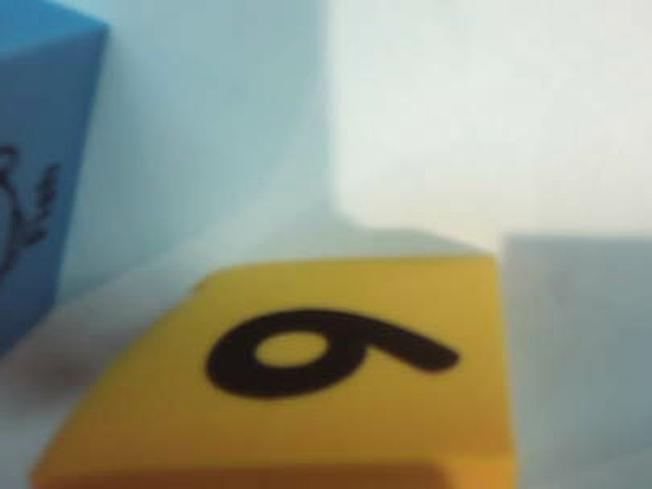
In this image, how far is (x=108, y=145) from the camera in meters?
0.117

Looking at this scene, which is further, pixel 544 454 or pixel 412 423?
pixel 544 454

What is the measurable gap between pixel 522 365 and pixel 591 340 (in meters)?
0.012

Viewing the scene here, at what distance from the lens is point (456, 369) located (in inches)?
3.32

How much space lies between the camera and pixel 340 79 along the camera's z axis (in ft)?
0.353

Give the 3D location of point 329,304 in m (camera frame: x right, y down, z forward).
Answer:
(0.000, 0.009, 0.103)

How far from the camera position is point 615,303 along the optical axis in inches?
4.44

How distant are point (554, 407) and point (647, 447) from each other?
19 mm

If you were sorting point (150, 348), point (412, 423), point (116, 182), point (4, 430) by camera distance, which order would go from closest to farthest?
point (412, 423) → point (150, 348) → point (116, 182) → point (4, 430)

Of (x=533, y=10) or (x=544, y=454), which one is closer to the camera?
(x=533, y=10)

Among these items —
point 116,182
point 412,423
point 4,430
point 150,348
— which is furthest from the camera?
point 4,430

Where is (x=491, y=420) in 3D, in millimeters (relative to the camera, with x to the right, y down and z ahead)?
(17, 18, 74)

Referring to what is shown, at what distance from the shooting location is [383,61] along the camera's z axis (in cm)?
10.6

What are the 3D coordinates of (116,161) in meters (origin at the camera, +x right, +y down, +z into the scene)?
(-0.032, -0.012, 0.118)

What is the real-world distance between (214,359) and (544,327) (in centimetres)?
5.5

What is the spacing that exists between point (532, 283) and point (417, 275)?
0.066 ft

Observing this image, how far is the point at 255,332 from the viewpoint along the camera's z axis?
98 mm

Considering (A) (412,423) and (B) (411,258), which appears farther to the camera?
(B) (411,258)

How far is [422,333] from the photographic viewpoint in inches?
3.63

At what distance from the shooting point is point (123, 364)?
96 mm

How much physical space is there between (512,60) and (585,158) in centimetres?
1.8

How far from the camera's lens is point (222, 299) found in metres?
0.110
